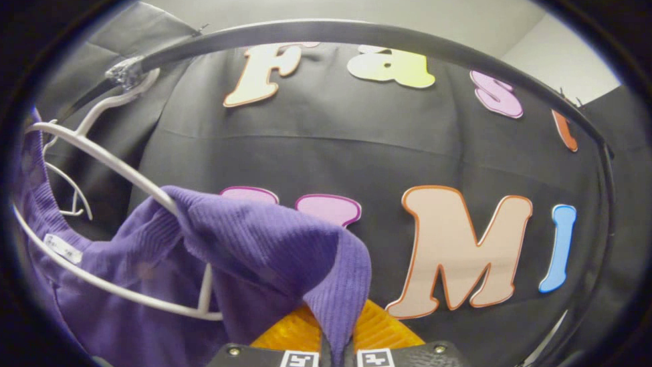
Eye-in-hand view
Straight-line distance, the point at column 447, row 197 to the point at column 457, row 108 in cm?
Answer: 29.0 centimeters
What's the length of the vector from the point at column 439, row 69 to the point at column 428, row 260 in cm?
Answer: 60.5 centimeters
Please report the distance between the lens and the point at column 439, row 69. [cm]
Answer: 49.7 centimeters
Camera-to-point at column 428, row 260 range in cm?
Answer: 35.0 centimeters
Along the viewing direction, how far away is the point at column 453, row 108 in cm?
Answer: 44.9 centimeters
